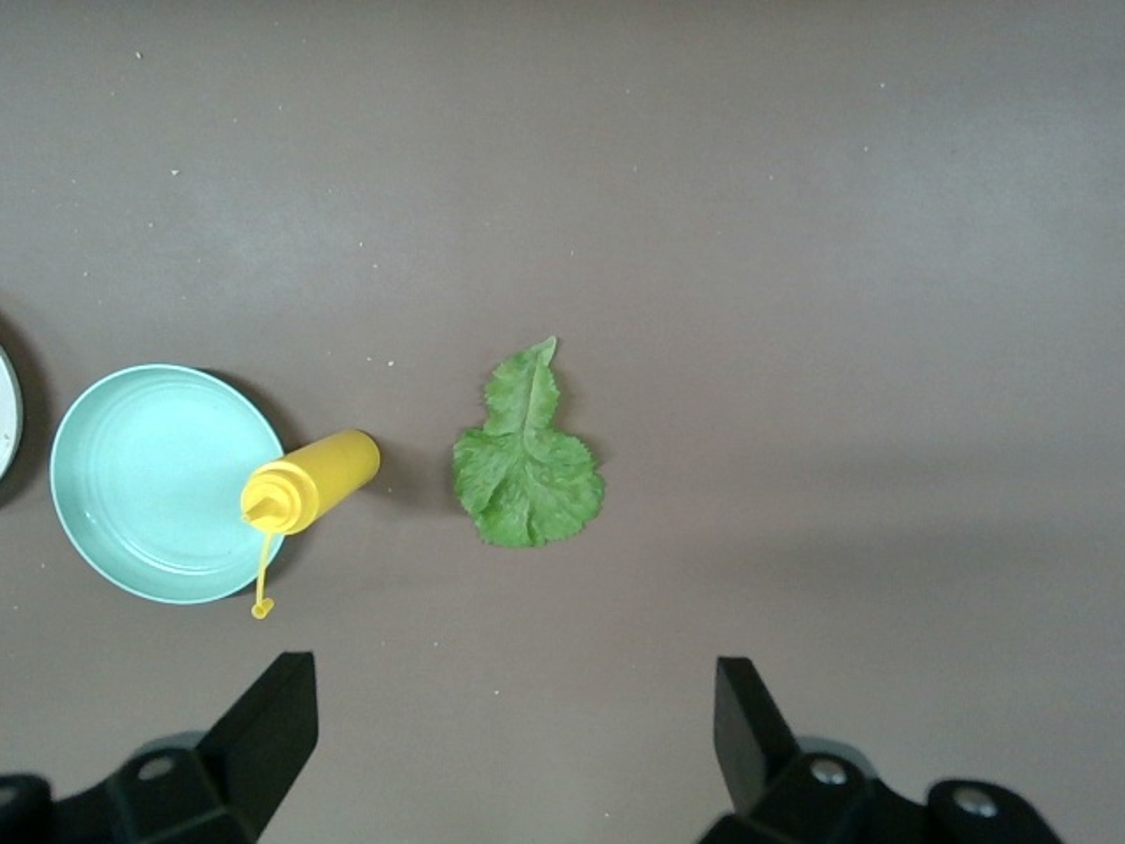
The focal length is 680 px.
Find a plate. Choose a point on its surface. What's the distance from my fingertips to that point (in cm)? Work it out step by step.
Where the fingertips would meet: at (522, 673), depth: about 16.4 cm
Plate: at (159, 449), depth: about 56.1 cm
Forward = object depth - fingertip depth = 56.1 - 16.4 = 39.7 cm
Right of the fingertips: about -32.8 cm
Down from the fingertips: about -4.0 cm
Total distance = sqrt(forward^2 + right^2 + down^2) = sqrt(39.7^2 + (-32.8)^2 + (-4.0)^2) = 51.7 cm
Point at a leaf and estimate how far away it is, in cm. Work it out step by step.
Position in the image: (529, 484)
Opposite edges: (492, 375), (548, 542)
Apparent span = sqrt((548 - 492)^2 + (542 - 375)^2) = 176 px
Actual span: about 14.4 cm
Distance from the camera = focal length * actual span / apparent span = 680 * 14.4 / 176 = 55.6 cm
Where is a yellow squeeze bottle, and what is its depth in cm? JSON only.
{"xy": [290, 491], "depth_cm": 40.8}
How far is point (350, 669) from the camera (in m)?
0.590
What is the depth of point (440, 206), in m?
0.525
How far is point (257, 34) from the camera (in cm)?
51.0
